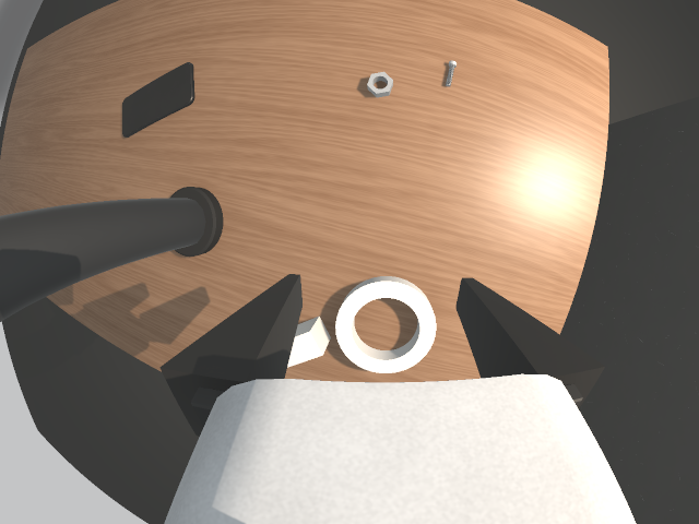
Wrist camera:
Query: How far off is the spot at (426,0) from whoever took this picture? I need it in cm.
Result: 26.8
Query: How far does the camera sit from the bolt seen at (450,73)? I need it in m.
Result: 0.279
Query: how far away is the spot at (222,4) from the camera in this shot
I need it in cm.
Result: 29.5
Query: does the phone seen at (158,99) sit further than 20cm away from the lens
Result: yes
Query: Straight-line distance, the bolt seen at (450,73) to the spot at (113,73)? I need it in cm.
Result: 54.5
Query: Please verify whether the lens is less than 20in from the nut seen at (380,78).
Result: yes
